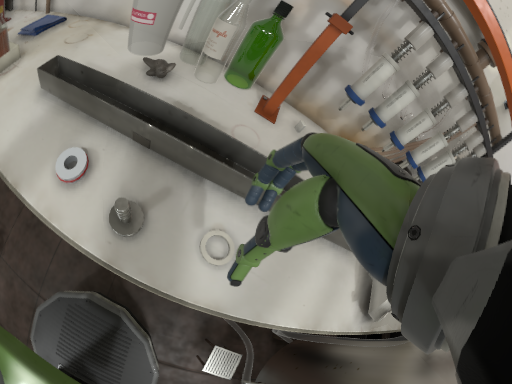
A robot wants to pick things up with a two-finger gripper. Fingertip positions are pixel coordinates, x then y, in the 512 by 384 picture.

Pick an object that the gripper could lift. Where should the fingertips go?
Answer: [[291, 120], [304, 136]]

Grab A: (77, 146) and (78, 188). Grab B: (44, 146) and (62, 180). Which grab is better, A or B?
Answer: A

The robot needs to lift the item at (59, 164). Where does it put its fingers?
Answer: [[52, 181], [93, 154]]

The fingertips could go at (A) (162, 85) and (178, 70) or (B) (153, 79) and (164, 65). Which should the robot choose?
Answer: B

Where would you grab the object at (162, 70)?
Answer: [[145, 77], [177, 70]]

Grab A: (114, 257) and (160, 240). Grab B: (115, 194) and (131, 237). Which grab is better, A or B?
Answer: B

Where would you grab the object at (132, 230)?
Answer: [[113, 233], [137, 197]]

